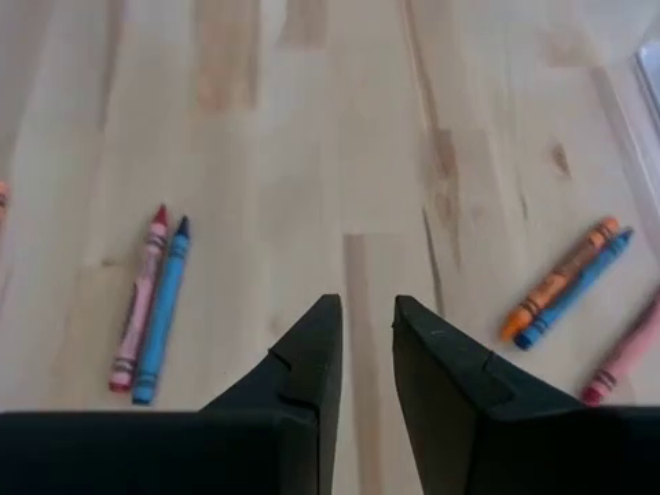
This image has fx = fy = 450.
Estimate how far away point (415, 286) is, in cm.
22.2
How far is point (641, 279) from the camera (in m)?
0.23
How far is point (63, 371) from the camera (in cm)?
20.0
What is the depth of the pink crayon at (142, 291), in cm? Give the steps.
True span ~ 9.0 cm
Opposite edges: (118, 390), (163, 206)
Span in pixels = sqrt((163 - 118)**2 + (390 - 206)**2) = 189 px
Depth = focal length * true span / span in pixels = 450 * 9.0 / 189 = 21.4 cm
